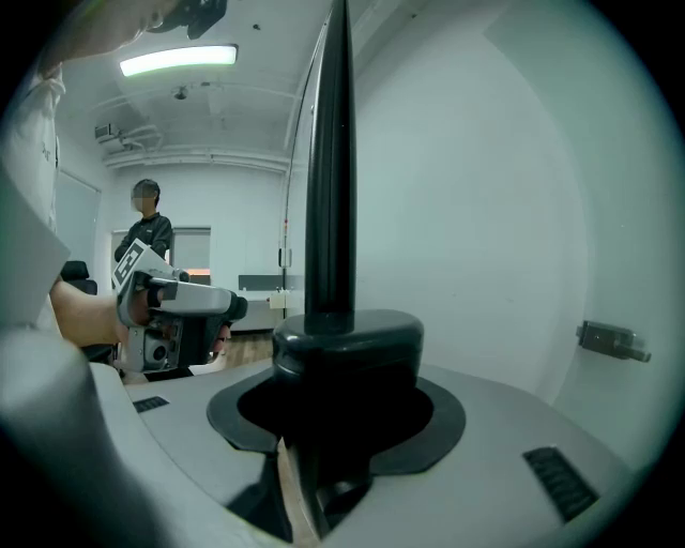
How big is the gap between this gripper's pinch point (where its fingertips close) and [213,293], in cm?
12.5

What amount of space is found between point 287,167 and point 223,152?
1030mm

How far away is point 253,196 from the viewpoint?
2.31 m

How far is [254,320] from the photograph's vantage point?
7.964 feet

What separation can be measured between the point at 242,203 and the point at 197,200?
74.3 centimetres

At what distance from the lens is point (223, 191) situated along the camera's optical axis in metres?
2.08

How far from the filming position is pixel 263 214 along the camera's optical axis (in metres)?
2.42

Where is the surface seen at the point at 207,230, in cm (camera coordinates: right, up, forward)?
(-205.5, 69.0, 203.2)

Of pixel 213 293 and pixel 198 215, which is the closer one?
pixel 213 293

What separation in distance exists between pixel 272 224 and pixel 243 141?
1566 mm

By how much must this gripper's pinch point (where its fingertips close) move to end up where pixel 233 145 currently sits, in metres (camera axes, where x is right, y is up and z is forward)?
(-1.760, 2.217, 1.848)

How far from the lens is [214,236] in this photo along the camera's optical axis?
6.857 feet

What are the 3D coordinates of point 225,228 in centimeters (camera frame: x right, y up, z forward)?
(-179.2, 73.0, 215.8)

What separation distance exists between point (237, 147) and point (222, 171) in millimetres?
490

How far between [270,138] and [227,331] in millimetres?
3363

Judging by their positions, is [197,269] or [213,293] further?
[197,269]

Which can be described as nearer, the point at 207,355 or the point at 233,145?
the point at 207,355

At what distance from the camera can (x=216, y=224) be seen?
209.0 cm

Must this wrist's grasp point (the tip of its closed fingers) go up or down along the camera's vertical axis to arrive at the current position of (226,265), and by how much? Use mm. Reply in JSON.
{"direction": "up", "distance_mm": 198}

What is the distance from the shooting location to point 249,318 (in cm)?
239.6

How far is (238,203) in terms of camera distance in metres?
2.22

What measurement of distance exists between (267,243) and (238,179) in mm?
1201

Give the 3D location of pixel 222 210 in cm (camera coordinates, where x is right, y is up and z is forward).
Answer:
(-185.7, 102.2, 210.7)

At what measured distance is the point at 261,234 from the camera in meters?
2.43
